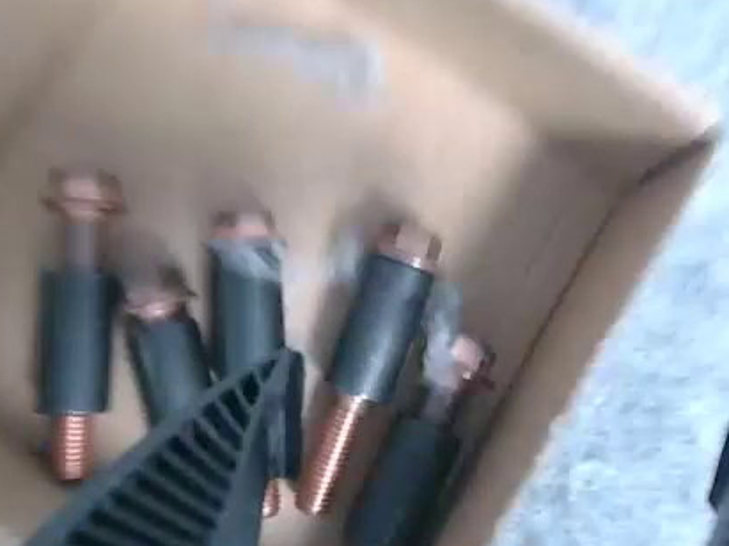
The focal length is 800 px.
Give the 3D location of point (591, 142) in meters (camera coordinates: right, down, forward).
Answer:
(0.063, -0.036, 0.221)

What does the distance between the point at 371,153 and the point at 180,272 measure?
0.063 meters

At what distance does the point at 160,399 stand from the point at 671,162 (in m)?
0.146

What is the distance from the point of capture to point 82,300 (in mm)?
213

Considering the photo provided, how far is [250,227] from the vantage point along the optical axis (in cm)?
21.7

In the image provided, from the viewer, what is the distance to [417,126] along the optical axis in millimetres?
227

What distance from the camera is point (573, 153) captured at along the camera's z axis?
228 mm

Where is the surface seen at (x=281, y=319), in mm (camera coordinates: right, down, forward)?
(-22, 13, 215)

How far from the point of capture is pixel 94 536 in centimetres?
8.4

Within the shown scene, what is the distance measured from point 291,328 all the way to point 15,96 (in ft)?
0.331

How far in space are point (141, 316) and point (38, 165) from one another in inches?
2.14

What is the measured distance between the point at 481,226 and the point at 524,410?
0.173 ft

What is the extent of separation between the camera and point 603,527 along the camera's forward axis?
0.214 metres

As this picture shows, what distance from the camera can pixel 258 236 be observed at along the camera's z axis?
21.5 centimetres

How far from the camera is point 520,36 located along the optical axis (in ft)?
0.634

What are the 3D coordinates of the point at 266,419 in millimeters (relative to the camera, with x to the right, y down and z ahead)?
(-13, 20, 109)

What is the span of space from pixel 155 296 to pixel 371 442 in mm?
71

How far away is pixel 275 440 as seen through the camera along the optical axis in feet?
0.362
